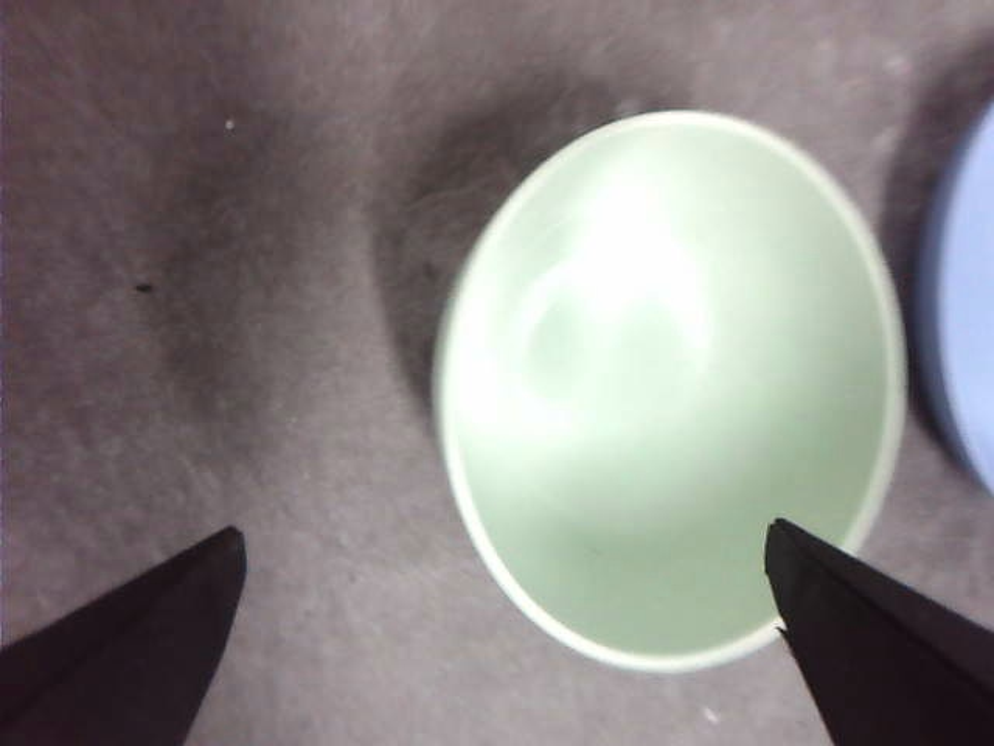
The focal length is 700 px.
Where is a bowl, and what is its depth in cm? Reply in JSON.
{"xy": [668, 390], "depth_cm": 22.8}
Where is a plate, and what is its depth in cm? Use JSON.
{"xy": [963, 327], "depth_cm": 27.6}
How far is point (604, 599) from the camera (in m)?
0.191
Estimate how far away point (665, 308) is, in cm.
22.5
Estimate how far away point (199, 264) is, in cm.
18.3
